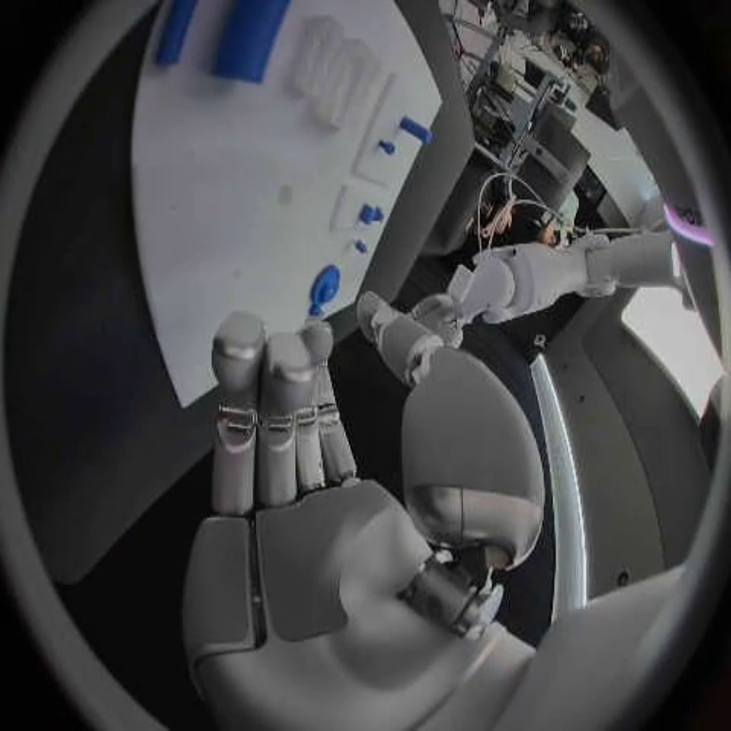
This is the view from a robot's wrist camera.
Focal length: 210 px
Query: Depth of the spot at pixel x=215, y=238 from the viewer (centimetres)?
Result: 13.2 centimetres.
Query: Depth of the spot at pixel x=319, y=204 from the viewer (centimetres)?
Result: 20.7 centimetres.
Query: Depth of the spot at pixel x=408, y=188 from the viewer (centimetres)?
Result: 34.8 centimetres.
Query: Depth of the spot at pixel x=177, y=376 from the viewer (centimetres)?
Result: 16.8 centimetres.
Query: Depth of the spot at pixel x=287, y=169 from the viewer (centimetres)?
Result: 14.6 centimetres.
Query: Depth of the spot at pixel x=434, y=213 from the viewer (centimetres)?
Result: 58.4 centimetres.
